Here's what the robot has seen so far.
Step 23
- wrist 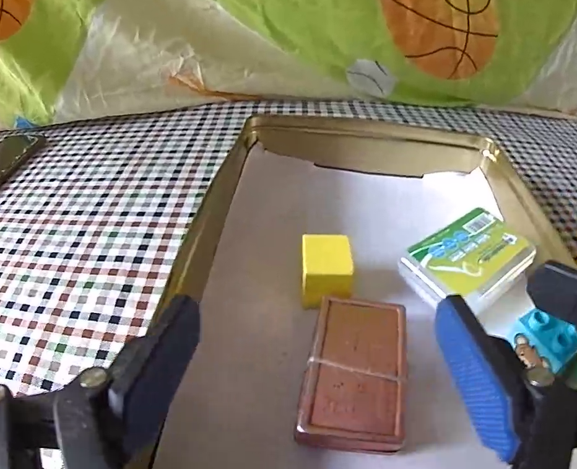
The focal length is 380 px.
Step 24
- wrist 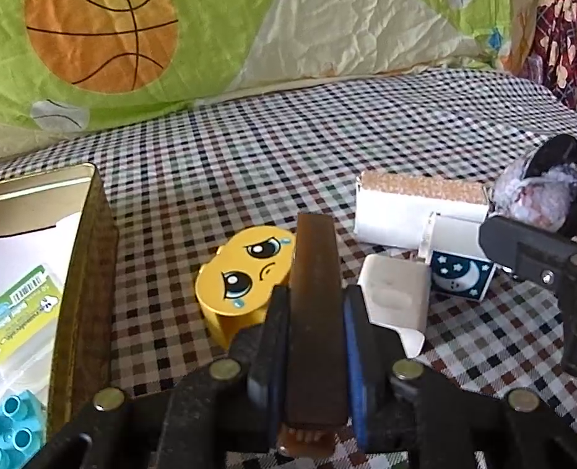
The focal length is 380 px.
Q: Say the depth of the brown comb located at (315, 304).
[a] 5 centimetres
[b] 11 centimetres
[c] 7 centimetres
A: b
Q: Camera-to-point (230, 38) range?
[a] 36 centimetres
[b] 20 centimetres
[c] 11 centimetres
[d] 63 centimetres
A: a
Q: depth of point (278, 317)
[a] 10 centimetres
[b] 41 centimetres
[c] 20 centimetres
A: a
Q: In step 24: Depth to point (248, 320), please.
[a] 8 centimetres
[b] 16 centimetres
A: b
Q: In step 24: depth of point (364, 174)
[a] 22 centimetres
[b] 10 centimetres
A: a
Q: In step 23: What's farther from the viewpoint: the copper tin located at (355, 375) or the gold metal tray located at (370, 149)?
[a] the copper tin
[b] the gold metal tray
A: b
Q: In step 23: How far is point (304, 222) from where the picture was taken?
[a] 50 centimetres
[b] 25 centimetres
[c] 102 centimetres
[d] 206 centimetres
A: b
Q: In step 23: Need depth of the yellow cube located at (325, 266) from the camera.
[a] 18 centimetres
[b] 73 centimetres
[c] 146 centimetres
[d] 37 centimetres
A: a
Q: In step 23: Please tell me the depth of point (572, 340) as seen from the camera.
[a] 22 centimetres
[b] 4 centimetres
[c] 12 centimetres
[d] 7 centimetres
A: c
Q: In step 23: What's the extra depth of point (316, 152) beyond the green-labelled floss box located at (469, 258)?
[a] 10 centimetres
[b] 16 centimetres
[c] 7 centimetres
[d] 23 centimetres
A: a
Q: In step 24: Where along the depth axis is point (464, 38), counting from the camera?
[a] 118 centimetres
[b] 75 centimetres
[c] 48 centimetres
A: c
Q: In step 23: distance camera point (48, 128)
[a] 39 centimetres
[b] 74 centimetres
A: a
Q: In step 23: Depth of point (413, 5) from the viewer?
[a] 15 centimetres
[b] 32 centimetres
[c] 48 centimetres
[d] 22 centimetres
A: b
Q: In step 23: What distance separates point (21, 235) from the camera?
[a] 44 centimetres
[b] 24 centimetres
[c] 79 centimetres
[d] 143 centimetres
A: b
